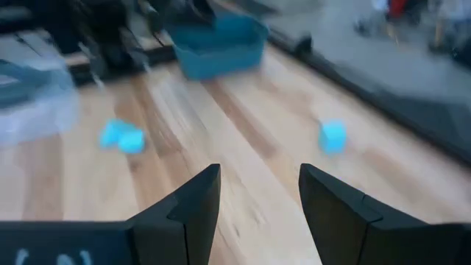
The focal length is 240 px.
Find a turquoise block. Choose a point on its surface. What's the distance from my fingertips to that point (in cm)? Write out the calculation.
Where the fingertips would meet: at (262, 175), depth ≈ 10.9 cm
Turquoise block: at (333, 135), depth ≈ 33.8 cm
Forward = object depth - fingertip depth = 33.8 - 10.9 = 22.9 cm
Right of the fingertips ≈ 12.2 cm
Down from the fingertips ≈ -1.7 cm
Straight-line distance = √(forward² + right² + down²) = √(22.9² + 12.2² + (-1.7)²) = 26.0 cm
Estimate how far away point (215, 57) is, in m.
0.487
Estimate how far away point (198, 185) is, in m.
0.081
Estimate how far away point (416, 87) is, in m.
1.929
